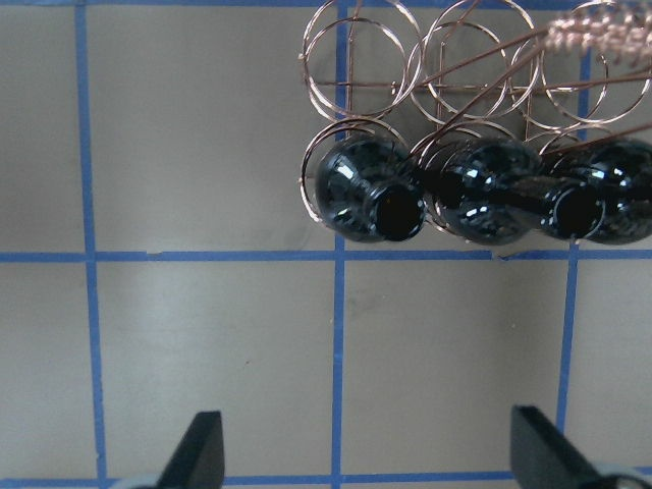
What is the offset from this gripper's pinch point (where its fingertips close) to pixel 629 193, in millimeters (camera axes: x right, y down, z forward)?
(173, -89, 129)

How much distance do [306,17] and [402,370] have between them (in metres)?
0.36

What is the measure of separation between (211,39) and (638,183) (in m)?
0.37

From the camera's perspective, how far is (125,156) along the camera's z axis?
1.487ft

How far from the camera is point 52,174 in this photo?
45.4 cm

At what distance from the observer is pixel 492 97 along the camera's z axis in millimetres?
451

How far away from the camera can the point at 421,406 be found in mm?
494

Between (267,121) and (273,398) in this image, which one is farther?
(273,398)

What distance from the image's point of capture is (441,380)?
1.611 feet

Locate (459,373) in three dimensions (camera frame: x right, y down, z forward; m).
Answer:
(0.136, 0.133, 0.491)

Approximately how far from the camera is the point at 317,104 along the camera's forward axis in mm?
443

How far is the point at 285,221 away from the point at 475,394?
0.27m

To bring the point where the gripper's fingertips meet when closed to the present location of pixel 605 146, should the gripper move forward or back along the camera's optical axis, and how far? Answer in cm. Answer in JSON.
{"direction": "forward", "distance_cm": 15.0}

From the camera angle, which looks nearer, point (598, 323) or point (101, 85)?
point (101, 85)

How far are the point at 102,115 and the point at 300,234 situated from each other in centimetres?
21.8

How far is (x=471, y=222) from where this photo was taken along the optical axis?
1.002ft

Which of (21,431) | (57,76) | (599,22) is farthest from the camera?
(21,431)

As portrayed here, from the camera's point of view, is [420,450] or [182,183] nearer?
[182,183]

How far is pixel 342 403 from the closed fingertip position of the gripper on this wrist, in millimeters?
348

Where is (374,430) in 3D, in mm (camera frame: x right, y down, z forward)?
(48, 195, 496)

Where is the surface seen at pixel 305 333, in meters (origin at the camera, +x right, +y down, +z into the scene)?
(-0.023, 0.090, 0.481)

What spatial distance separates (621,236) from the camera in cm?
30.9

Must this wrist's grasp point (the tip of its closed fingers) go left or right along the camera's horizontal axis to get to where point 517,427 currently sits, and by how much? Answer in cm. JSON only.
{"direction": "right", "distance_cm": 4.4}

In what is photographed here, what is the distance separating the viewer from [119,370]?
0.48 meters

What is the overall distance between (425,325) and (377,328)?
49 mm

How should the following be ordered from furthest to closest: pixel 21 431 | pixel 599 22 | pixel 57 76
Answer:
pixel 21 431 → pixel 57 76 → pixel 599 22

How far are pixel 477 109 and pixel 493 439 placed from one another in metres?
0.34
